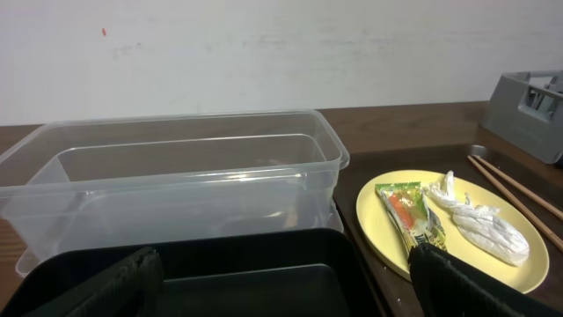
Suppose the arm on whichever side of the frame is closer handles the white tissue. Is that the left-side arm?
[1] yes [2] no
2
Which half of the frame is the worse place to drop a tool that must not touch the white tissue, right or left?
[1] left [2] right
2
